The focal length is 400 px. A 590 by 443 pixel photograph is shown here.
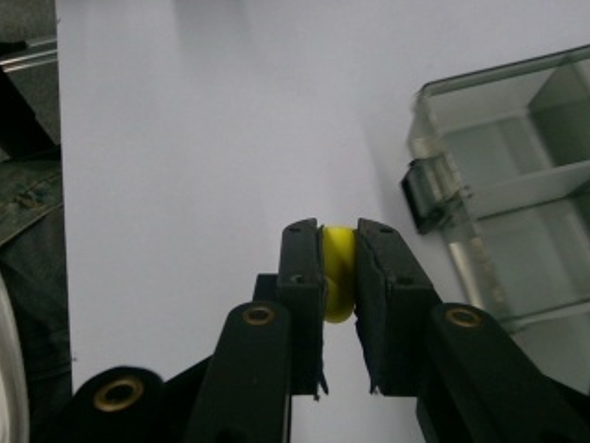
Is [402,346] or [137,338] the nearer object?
[402,346]

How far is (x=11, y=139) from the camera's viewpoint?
433 millimetres

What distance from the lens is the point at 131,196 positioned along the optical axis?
0.20 meters

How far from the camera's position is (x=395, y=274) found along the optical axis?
0.240ft

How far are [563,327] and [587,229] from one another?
0.150ft

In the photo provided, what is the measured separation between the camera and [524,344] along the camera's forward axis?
6.56 inches

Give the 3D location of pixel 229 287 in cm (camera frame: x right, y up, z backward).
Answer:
(-3.0, -3.0, -18.6)

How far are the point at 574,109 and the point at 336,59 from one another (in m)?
0.12

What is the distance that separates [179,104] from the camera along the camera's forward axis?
22.1 centimetres

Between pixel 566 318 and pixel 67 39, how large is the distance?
30.4 centimetres

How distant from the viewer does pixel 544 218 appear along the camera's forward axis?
0.599ft

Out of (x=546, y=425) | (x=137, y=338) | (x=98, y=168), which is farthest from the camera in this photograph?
(x=98, y=168)

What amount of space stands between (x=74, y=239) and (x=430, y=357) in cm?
18.8

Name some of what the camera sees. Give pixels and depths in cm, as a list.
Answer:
- small yellow bead [338, 274]: 9.0 cm
- open compartment box [552, 176]: 15.0 cm

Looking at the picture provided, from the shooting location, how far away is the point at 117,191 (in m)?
0.21

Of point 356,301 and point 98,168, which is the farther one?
point 98,168

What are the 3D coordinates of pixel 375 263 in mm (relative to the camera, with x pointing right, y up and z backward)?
(16, -8, -79)

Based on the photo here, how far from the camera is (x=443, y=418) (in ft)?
0.21
